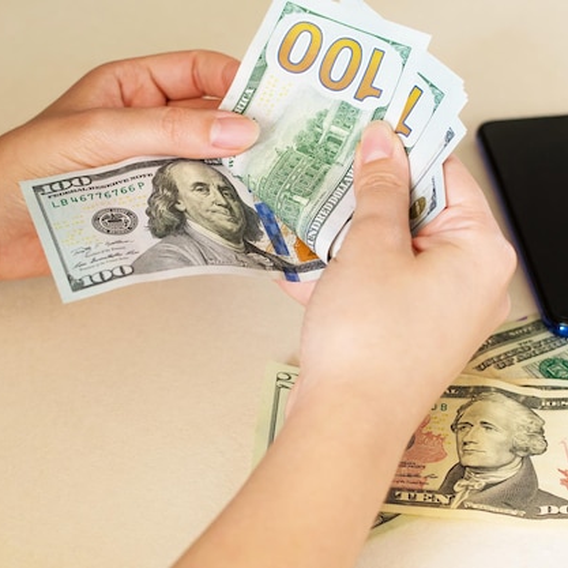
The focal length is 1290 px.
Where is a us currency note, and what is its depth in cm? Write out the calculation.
Pixel: (154, 228)
Opposite edges: (32, 217), (307, 247)
Size in the image = √((307 - 32)² + (247 - 217)²) = 277 px
True size ≈ 10.2 cm
Depth = focal length × true size / size in the image = 1290 × 10.2 / 277 = 47.5 cm
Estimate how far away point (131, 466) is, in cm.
43.6
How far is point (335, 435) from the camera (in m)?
0.376
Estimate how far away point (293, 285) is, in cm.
48.1
